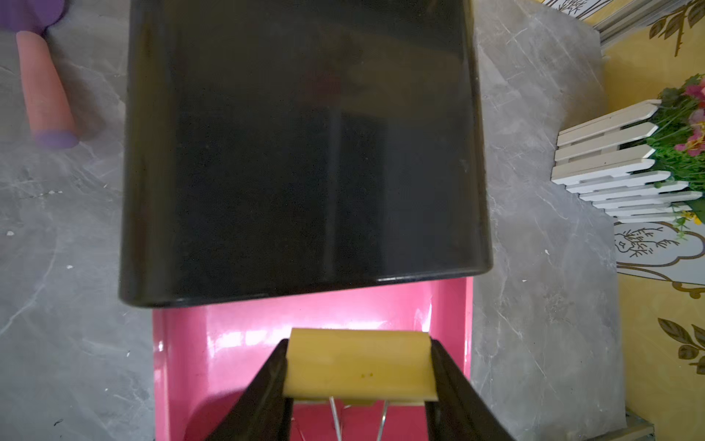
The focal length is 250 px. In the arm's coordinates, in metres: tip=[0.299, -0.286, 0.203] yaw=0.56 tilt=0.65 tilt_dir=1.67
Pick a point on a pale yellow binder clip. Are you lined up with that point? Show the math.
Pale yellow binder clip: at (360, 366)
Going straight down, the gripper lands at: (354, 353)
Error right in the image ≈ -0.005 m, ignoring height (the point only appears right of the landing spot because of the viewpoint)
Error up in the image ≈ 0.005 m, ignoring height (the point only appears below the landing spot because of the viewpoint)
Image right, in the arm's axes = (cos(yaw), sin(yaw)) = (cos(0.56), sin(0.56)) = (0.847, 0.531)
Image up, in the arm's axes = (-sin(yaw), cos(yaw)) = (-0.531, 0.847)
Move = error right × image right + error up × image up = -0.005 × (0.847, 0.531) + 0.005 × (-0.531, 0.847) = (-0.007, 0.002) m
Goal = tip + move = (0.299, -0.286) + (-0.007, 0.002) = (0.292, -0.284) m
Distance to move = √((-0.007)² + 0.002²) = 0.007 m
Lined up (within 0.02 m)? 0.007 < 0.02, so yes
